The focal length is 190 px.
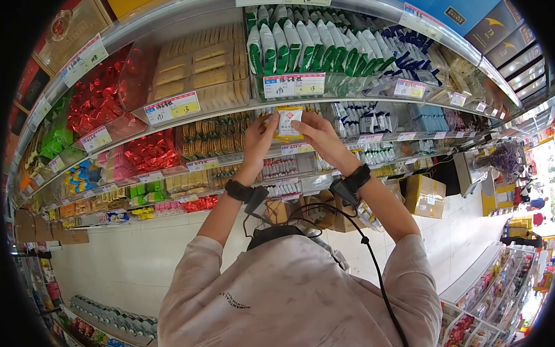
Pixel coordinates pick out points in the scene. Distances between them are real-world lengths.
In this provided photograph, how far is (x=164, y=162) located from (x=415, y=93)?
76.6cm

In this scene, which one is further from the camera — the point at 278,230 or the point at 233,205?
the point at 278,230

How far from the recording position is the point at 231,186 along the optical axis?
39.8cm

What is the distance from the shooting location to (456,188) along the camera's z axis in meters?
1.05

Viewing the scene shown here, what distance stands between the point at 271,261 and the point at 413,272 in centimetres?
30.2

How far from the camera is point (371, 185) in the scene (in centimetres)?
37.1

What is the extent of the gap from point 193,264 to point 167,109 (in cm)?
28.7

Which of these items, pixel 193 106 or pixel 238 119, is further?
pixel 238 119

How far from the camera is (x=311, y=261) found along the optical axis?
46.1cm

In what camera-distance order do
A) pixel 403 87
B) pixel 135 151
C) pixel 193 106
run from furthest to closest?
pixel 135 151
pixel 403 87
pixel 193 106

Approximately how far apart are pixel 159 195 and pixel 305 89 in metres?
0.83

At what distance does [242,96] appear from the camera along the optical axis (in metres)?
0.35

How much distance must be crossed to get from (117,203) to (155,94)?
33.85 inches

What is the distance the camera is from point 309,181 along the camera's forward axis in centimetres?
114.3

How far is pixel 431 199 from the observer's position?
1066 mm

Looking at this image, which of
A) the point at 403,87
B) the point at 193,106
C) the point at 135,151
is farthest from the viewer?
the point at 135,151

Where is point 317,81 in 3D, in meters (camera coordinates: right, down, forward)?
(0.067, -0.160, 0.290)

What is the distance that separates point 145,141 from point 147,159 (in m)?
0.07

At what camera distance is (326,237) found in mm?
1475

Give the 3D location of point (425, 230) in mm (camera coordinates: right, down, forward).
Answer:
(1661, 632, 1536)

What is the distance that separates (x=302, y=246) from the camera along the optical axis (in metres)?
0.51

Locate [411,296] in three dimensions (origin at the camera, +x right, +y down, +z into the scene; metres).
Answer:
(0.207, 0.192, 0.186)

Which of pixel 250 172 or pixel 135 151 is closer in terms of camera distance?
pixel 250 172
